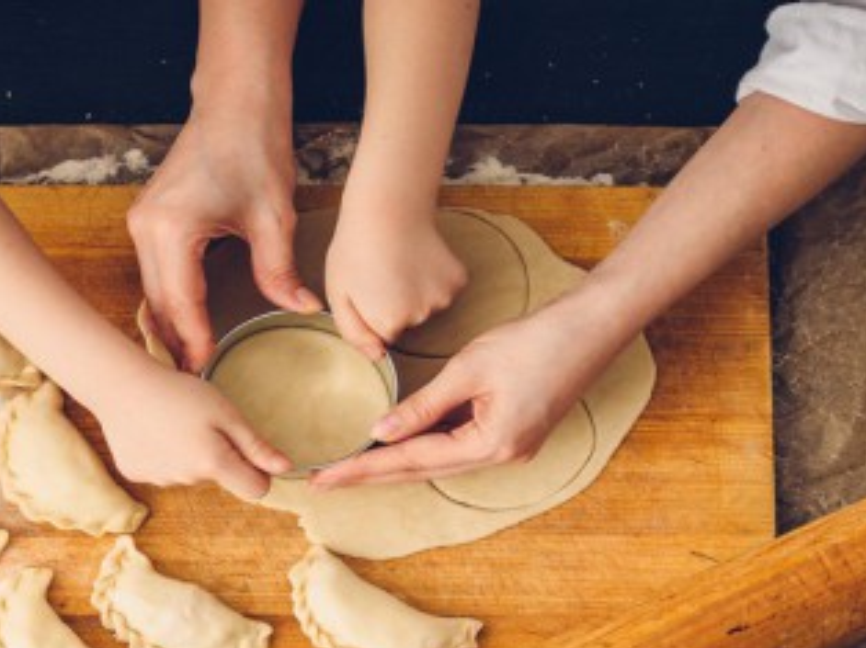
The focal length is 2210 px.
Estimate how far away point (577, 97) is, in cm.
116.4
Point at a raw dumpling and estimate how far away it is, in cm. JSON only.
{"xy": [373, 624], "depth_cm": 106.1}
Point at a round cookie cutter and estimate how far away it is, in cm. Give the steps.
Pixel: (310, 326)
Edge pixels: (241, 324), (390, 406)
Span in pixels = √((390 − 241)² + (406 − 324)²) = 170 px
Real span ≈ 8.3 cm
Distance = focal length × real span / span in pixels = 2210 × 8.3 / 170 = 107.9 cm
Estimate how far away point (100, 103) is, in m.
1.158
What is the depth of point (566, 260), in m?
1.114
